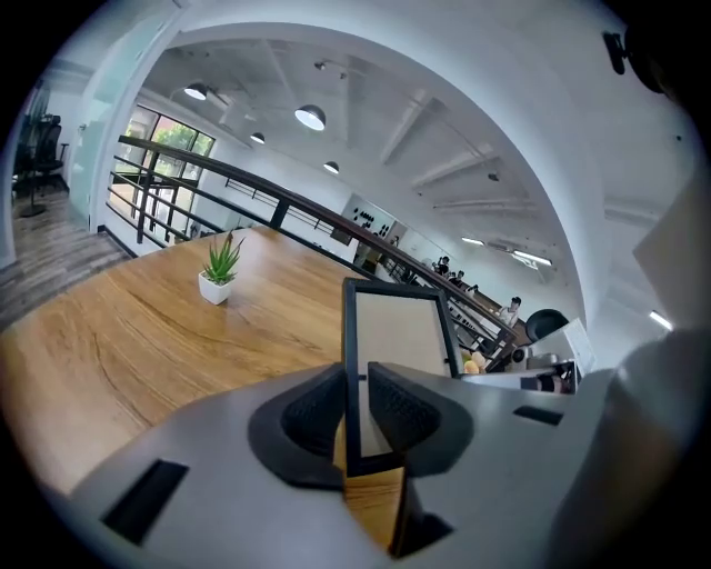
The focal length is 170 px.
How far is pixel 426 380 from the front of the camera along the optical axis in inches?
3.07

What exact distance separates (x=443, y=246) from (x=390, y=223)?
218.7 centimetres

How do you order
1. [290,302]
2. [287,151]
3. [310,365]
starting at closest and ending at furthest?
[310,365] → [290,302] → [287,151]

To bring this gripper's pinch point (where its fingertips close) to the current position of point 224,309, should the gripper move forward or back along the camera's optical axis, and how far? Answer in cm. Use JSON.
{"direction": "forward", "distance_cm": 14.3}

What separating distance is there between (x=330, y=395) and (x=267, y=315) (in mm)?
266

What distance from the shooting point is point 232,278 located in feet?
0.867

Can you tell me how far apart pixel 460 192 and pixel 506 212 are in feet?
4.289

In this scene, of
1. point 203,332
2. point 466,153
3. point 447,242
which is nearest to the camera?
point 203,332

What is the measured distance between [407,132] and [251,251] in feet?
13.609

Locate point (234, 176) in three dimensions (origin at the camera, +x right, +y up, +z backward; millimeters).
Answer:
(-723, 635, -776)

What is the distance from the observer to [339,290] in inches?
23.54

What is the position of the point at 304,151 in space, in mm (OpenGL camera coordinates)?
(-1642, 4237, -4515)

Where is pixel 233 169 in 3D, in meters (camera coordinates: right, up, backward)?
(-0.736, 0.681, -0.766)

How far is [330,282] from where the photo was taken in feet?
2.015

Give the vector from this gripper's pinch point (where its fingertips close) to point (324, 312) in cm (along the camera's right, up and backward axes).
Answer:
(-8.7, -2.8, -31.6)

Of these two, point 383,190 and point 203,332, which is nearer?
point 203,332

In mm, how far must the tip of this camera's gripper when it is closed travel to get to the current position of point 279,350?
205

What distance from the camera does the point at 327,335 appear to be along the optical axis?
1.157 ft

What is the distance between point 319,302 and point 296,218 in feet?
19.016

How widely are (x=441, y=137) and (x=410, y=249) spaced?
391.9cm

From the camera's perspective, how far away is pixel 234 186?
466.3 centimetres

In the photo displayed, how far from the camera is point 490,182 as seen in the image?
2649 mm

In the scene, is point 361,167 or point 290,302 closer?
point 290,302

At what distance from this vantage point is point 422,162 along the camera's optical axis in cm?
359.0

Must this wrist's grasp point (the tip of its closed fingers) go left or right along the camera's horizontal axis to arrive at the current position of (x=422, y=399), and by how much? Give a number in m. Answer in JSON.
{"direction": "right", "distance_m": 0.023}

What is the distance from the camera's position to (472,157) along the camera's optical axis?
7.693 ft
